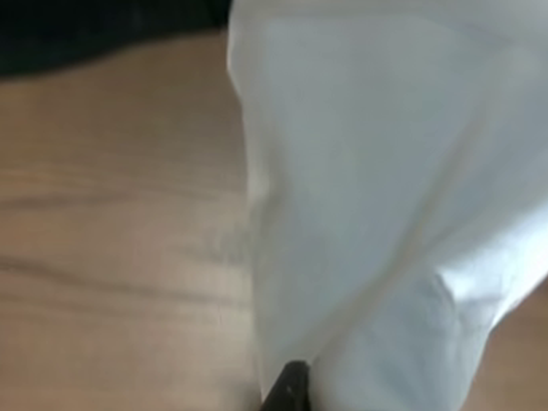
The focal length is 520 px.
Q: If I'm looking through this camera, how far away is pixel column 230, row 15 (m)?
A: 0.278m
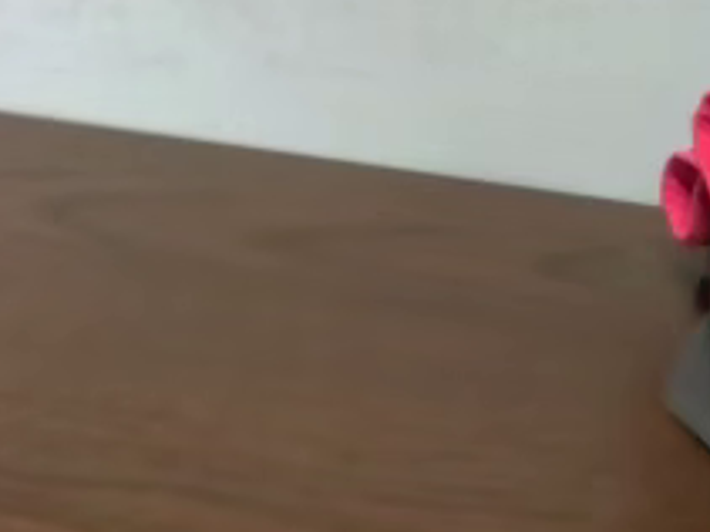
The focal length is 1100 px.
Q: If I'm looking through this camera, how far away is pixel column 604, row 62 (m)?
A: 0.580m
